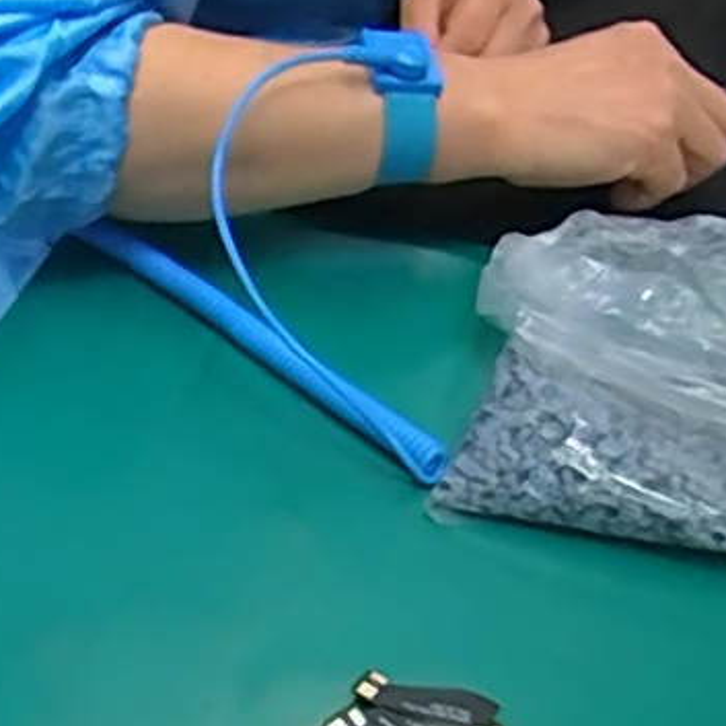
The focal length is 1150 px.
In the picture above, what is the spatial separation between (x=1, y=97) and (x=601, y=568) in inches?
9.53

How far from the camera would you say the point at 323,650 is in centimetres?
32.0

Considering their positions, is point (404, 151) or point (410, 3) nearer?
point (404, 151)

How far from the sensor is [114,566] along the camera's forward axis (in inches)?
13.62

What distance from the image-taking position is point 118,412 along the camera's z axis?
395 mm

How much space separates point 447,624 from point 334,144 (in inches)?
7.13

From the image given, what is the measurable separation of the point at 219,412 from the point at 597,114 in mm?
188

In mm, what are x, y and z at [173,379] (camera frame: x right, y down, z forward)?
(-68, 6, 409)

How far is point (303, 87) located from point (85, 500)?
0.168 metres

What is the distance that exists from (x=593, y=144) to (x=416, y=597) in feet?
0.664

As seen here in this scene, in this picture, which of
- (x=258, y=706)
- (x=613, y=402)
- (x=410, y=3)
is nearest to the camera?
(x=258, y=706)

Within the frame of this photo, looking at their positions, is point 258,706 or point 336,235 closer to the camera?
point 258,706

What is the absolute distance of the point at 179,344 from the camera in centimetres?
42.3

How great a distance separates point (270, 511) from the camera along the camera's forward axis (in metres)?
0.363

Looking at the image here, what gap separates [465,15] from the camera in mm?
520

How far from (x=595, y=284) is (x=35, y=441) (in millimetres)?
193

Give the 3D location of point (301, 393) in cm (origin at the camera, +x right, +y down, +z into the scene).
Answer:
(-2.2, 1.1, 40.4)

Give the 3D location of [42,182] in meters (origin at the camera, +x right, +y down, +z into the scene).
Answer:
(-0.110, -0.062, 0.393)

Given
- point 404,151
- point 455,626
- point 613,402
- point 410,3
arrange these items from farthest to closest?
point 410,3 > point 404,151 > point 613,402 > point 455,626

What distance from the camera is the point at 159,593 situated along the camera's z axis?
0.338m

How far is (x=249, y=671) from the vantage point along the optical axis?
0.316 metres

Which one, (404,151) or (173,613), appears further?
(404,151)

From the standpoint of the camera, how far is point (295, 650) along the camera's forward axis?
0.321 metres
